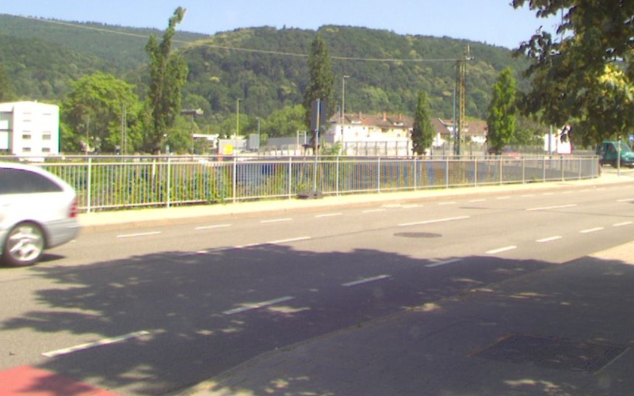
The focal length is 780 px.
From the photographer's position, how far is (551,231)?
15.8m

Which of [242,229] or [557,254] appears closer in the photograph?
[557,254]

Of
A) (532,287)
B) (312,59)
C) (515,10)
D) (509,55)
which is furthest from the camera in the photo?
(312,59)

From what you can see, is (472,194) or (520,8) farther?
(472,194)

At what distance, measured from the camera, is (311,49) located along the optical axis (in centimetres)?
2728

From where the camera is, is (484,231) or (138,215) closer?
(484,231)

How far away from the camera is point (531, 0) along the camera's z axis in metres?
4.24

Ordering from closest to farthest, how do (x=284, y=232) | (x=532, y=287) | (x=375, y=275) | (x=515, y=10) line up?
1. (x=515, y=10)
2. (x=532, y=287)
3. (x=375, y=275)
4. (x=284, y=232)

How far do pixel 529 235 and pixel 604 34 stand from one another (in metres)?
11.5

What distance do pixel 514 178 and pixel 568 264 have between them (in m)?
27.0

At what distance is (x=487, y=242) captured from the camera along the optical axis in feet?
45.1

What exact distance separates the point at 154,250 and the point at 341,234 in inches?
145

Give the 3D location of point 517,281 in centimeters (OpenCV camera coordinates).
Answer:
(226, 90, 890)

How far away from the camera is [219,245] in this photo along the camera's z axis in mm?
12665

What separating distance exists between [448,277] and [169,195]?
11844 mm

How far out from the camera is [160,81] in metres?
21.8

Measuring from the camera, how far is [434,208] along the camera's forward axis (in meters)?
21.8

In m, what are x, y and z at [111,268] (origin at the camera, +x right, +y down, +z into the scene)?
(-2.62, 0.86, 9.98)

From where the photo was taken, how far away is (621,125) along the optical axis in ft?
13.0

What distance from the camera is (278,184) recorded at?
87.9ft

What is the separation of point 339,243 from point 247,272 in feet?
11.1

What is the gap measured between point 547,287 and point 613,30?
4721 millimetres

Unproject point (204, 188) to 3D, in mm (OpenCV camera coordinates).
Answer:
(-3142, -274, 21614)
